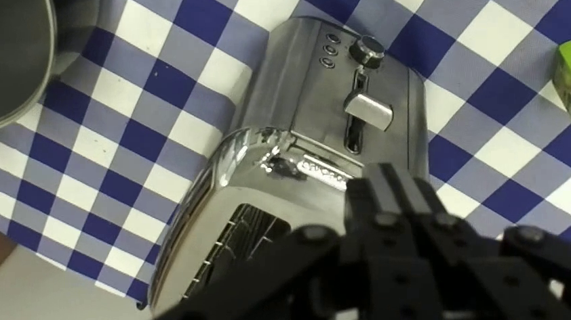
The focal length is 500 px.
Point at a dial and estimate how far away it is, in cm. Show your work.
Position in the image: (368, 52)
Edge pixels: (353, 42), (382, 61)
Apparent span = sqrt((382 - 353)**2 + (61 - 42)**2) = 35 px
Real span ~ 2.6 cm
Distance from the camera = focal length * real span / apparent span = 500 * 2.6 / 35 = 37.1 cm
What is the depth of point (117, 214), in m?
0.60
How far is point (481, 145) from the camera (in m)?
0.47
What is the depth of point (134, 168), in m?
0.56
